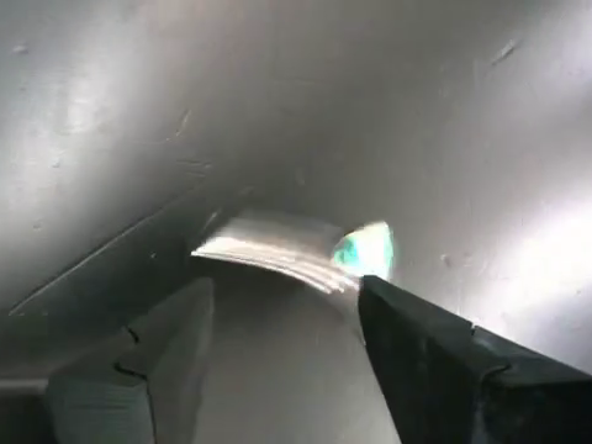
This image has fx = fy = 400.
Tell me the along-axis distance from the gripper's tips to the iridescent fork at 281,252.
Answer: approximately 1.3 centimetres
